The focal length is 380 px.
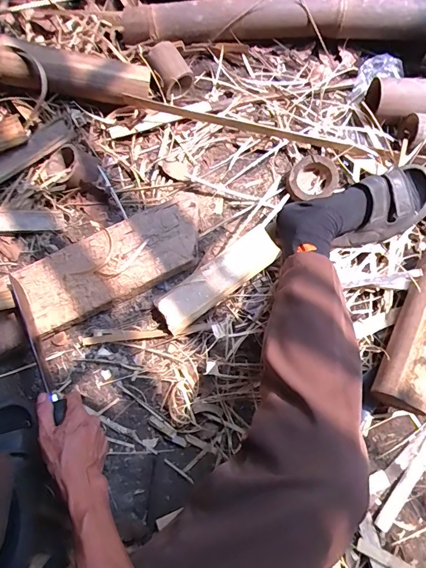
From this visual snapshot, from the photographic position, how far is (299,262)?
570 millimetres

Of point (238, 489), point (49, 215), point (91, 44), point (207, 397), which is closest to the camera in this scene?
point (238, 489)

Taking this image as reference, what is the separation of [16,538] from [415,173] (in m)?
0.838

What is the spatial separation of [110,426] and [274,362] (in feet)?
1.073

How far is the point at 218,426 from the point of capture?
2.112ft

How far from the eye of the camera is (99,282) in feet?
2.088

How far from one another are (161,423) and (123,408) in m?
0.071

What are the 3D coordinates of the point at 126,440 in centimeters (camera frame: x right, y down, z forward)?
(-14.5, 26.2, 63.8)

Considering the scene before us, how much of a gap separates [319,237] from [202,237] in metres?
0.219

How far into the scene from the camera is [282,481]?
356 millimetres

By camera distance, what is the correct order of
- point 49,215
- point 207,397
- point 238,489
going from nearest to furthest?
1. point 238,489
2. point 207,397
3. point 49,215

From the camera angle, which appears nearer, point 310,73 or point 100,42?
point 310,73

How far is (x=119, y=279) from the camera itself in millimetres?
635

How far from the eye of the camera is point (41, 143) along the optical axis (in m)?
0.737

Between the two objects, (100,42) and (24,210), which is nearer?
(24,210)

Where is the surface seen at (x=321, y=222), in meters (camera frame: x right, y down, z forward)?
(0.172, -0.098, 0.600)

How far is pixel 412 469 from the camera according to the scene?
2.051ft

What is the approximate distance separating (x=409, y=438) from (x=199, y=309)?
0.417 metres

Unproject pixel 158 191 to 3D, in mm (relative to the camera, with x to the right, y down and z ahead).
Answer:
(-106, -178, 731)

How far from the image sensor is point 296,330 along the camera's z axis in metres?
0.494

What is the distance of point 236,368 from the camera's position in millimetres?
640

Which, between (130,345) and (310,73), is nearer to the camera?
(130,345)

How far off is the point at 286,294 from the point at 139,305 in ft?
0.893
